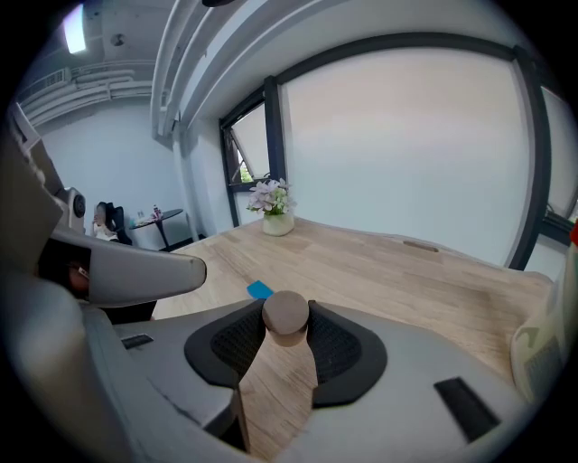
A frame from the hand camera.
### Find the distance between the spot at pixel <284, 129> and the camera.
90.1 centimetres.

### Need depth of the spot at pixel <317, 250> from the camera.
37.0 centimetres.

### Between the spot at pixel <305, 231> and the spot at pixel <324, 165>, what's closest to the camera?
The spot at pixel <305, 231>.

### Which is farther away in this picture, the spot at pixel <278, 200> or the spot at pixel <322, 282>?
The spot at pixel <278, 200>.

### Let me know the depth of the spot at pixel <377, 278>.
24.3 centimetres.

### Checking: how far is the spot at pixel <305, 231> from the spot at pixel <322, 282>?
26.0 centimetres.

